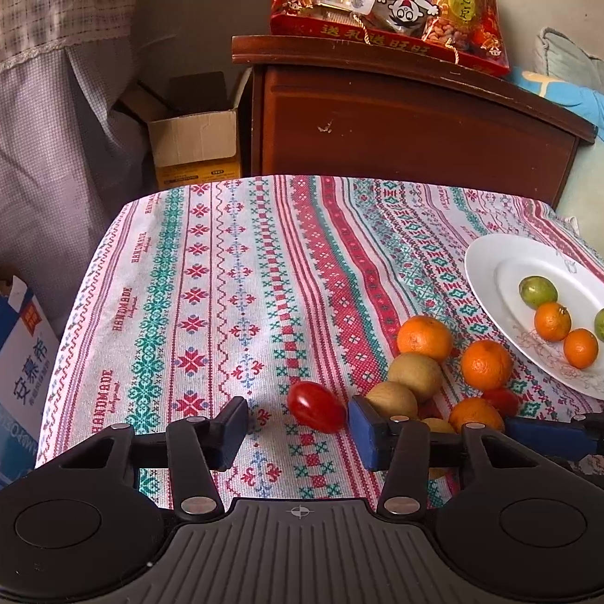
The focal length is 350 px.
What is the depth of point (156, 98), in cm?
55.8
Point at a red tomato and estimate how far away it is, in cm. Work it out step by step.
Position in the image: (314, 407)
Opposite edges: (309, 426), (325, 388)
Span in pixels = √((325 - 309)² + (426 - 388)²) = 41 px
Actual span ≈ 2.0 cm
Depth = focal length · actual span / span in pixels = 350 · 2.0 / 41 = 17.1 cm
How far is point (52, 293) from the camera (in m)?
0.41
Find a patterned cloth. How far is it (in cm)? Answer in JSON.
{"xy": [247, 288], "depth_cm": 23.7}
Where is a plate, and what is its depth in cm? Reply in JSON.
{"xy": [498, 260], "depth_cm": 27.9}
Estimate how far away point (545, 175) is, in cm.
37.3
